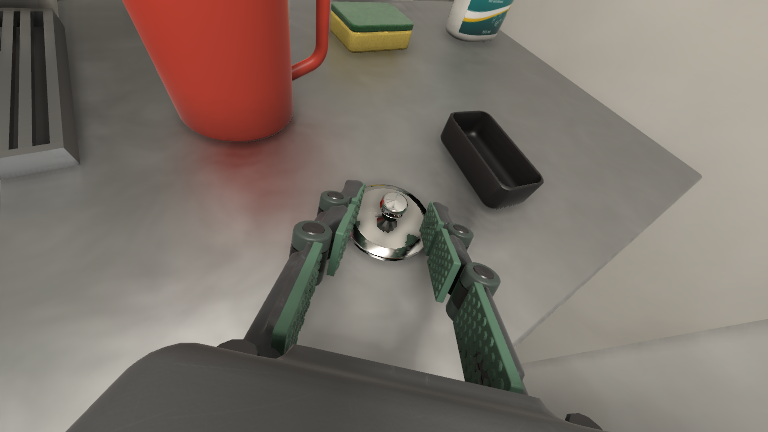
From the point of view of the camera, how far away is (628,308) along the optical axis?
556 millimetres

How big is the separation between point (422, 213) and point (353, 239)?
60 millimetres

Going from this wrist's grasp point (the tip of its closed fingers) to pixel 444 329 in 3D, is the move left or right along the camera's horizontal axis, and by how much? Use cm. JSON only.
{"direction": "right", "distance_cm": 3.3}

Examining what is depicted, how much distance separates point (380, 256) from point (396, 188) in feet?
0.21

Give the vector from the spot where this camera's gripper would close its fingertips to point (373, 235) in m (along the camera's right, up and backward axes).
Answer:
(-0.013, -0.011, -0.020)

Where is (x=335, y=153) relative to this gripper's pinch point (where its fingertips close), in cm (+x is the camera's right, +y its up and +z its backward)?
(-4.9, 5.8, -6.7)

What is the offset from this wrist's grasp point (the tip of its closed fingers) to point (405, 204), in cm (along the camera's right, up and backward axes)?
(0.9, 1.1, -1.8)

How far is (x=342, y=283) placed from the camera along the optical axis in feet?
0.57

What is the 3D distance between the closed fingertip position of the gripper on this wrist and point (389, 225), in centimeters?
2.7

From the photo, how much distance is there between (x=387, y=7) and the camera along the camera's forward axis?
14.53 inches

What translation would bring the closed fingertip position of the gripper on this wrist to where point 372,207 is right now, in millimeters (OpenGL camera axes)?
(-15, 9, -33)

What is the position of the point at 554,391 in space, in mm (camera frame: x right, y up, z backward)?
(540, -556, -853)

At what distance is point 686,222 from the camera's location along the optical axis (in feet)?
1.44

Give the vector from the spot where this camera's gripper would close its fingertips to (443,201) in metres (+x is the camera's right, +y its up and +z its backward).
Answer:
(0.046, 0.015, -0.063)

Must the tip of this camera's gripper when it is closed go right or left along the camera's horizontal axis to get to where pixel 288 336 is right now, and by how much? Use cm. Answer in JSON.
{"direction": "left", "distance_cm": 3.0}

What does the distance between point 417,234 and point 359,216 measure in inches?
1.76

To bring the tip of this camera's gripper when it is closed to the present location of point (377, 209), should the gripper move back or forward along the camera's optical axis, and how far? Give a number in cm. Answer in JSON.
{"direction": "forward", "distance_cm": 3.3}

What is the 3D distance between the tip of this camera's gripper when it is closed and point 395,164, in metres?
0.09

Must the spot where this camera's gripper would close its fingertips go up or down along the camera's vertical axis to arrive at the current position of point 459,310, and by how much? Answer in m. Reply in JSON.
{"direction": "down", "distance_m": 0.037}

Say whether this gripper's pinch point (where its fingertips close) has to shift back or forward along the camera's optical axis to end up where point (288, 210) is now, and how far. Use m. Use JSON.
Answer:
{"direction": "forward", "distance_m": 0.025}
